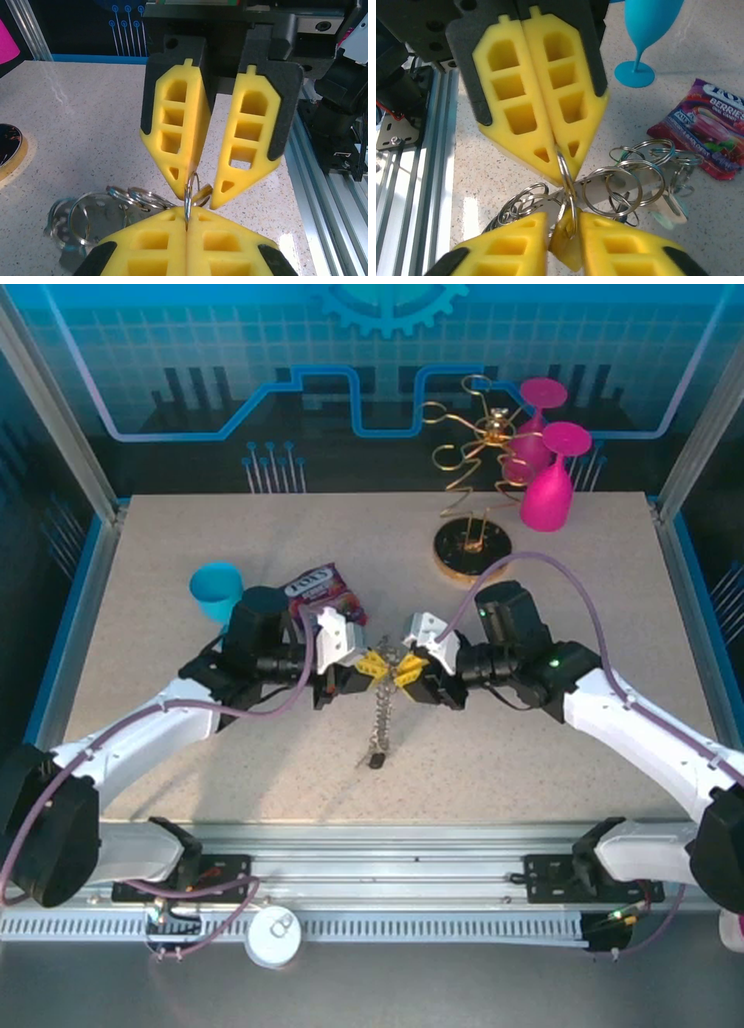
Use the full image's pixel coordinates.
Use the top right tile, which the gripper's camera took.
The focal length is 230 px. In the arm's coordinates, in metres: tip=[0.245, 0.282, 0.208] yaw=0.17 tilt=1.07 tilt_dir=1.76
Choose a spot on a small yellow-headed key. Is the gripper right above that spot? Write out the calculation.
Small yellow-headed key: at (565, 247)
Where the gripper would land: (564, 226)
Gap right in the picture ≈ 0.001 m
Gap up in the picture ≈ -0.007 m
Picture right, in the arm's axes = (cos(yaw), sin(yaw)) = (cos(0.17), sin(0.17)) = (0.986, 0.169)
Picture up, in the arm's axes = (-sin(yaw), cos(yaw)) = (-0.169, 0.986)
Move = gap right * picture right + gap up * picture up = 0.001 * (0.986, 0.169) + (-0.007) * (-0.169, 0.986) = (0.002, -0.007) m
Goal = tip + move = (0.245, 0.282) + (0.002, -0.007) = (0.247, 0.275) m
Distance to move = sqrt(0.002^2 + (-0.007)^2) = 0.007 m
Lined up (within 0.02 m)? 0.007 < 0.02, so yes
